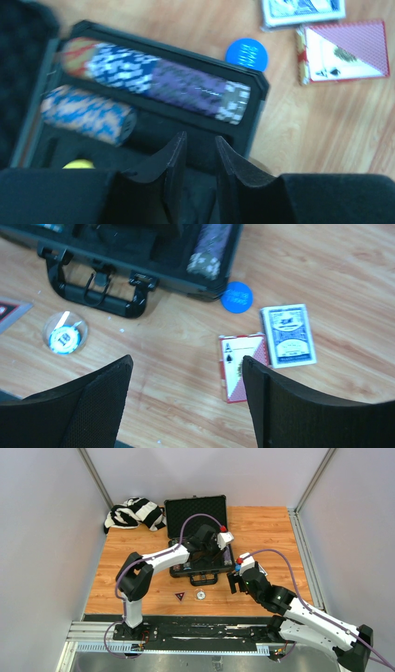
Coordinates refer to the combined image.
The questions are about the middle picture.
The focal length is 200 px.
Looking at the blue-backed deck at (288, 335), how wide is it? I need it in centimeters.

7 centimeters

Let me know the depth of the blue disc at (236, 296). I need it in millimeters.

308 millimeters

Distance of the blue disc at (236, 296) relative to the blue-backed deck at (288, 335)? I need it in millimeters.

95 millimeters

